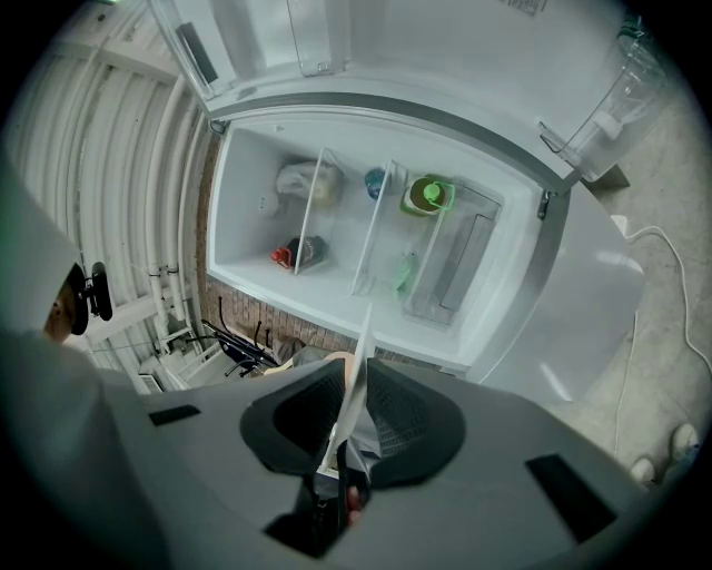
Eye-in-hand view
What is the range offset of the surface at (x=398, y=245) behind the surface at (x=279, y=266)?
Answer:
Around 14.4 centimetres
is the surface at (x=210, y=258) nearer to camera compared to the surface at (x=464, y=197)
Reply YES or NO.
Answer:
NO
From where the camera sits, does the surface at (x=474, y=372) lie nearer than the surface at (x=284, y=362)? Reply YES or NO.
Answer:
YES
